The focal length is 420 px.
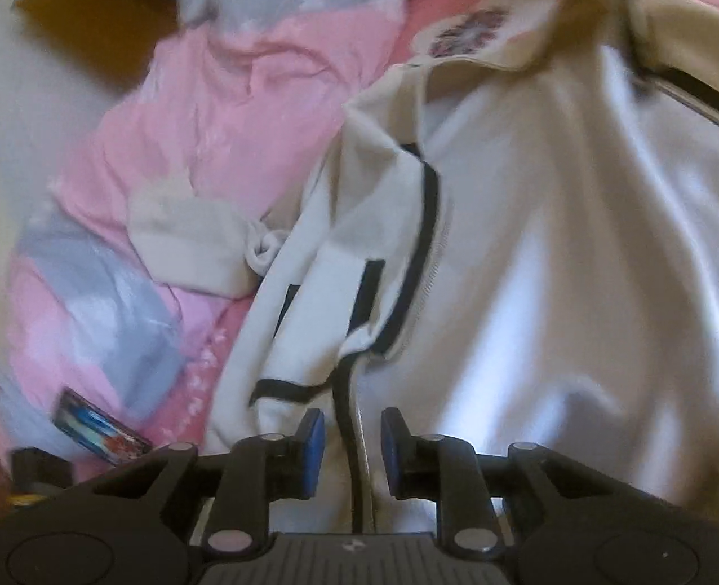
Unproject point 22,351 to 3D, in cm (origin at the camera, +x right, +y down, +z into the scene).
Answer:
(-49.6, 7.7, 47.0)

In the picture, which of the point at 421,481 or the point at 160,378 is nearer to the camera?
the point at 421,481

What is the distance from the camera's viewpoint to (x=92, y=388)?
48.6cm

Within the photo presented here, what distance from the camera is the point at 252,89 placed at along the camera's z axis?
0.562 metres

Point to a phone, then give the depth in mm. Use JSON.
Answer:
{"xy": [101, 429], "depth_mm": 458}

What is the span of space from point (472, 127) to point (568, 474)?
0.293 m

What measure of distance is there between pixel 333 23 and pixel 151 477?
68.2 cm

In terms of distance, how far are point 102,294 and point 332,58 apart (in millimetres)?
469

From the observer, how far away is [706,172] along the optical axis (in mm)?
146

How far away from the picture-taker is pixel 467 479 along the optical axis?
0.074 m

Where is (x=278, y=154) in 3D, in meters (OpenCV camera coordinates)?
(-0.108, -0.186, 0.537)

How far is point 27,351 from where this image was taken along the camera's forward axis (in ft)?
1.542

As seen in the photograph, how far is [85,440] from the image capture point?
456mm

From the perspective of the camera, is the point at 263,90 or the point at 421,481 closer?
the point at 421,481

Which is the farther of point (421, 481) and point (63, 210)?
point (63, 210)

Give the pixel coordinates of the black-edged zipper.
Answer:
(352, 441)

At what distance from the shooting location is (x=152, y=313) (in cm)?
50.5

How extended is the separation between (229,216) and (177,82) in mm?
337

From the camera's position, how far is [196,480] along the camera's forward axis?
3.04 inches
